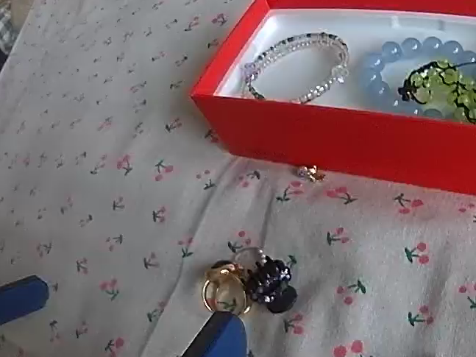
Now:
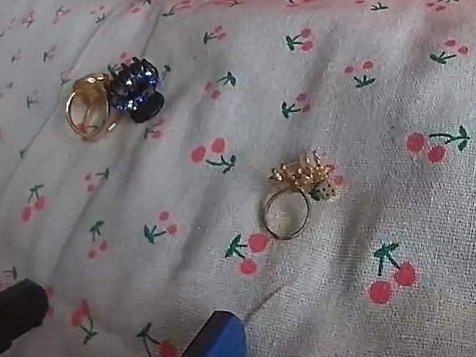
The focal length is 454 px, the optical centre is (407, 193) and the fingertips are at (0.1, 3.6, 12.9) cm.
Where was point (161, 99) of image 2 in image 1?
[294, 293]
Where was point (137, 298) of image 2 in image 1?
out of view
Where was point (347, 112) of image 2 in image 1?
[464, 329]
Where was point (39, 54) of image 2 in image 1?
[147, 212]
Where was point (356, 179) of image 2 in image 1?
out of view
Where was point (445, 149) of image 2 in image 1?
out of view
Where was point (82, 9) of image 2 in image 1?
[185, 169]
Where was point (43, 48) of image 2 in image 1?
[150, 206]
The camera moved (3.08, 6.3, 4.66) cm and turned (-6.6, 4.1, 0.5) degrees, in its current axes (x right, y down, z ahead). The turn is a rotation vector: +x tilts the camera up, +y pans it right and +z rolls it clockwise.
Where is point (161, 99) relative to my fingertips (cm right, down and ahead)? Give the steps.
Match in image 1: (294, 293)
Lens distortion: too large to triangulate
Depth by eye: about 16.2 cm
Right of the camera: about -10.0 cm
Down from the camera: about -3.8 cm
Offset = (right, down, depth) - fingertips = (-10.0, -3.8, 16.2) - (0.1, 3.6, 12.9) = (-10.1, -7.4, 3.3) cm
Between the fingers? no
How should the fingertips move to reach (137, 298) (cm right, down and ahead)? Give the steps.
Match in image 1: out of view, so can't triangulate
Depth by eye: about 12.3 cm
Right of the camera: about -8.6 cm
Down from the camera: about 3.3 cm
Offset = (right, down, depth) - fingertips = (-8.6, 3.3, 12.3) - (0.1, 3.6, 12.9) = (-8.7, -0.3, -0.6) cm
Between the fingers? no
